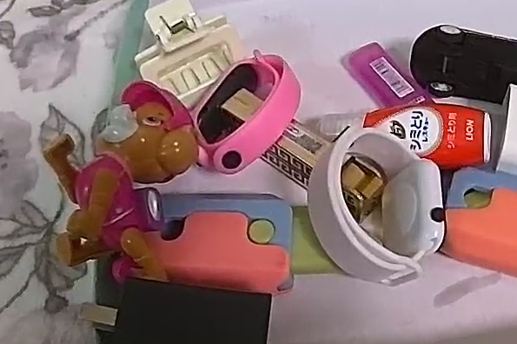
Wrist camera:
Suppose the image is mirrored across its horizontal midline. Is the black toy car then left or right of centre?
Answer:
Right
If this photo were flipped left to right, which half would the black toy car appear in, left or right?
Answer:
Left
